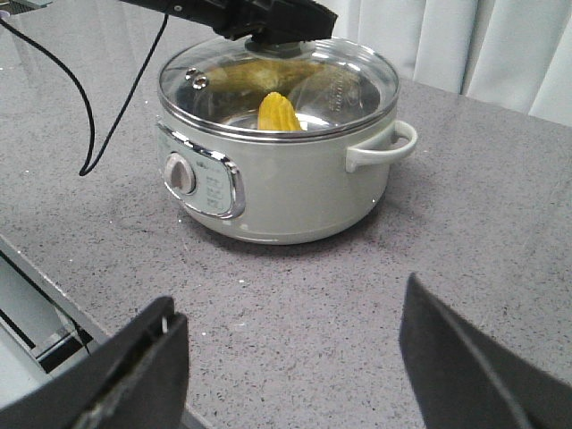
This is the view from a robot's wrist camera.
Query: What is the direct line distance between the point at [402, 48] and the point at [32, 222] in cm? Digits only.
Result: 61.3
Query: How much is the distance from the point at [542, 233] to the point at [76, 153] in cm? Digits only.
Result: 56.5
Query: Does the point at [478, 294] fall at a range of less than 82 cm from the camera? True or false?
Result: True
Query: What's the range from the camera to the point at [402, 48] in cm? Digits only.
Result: 74.9
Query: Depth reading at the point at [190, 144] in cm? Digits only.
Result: 38.3
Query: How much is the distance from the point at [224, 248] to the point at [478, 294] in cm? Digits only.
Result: 24.5
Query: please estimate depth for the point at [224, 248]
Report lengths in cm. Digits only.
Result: 44.7
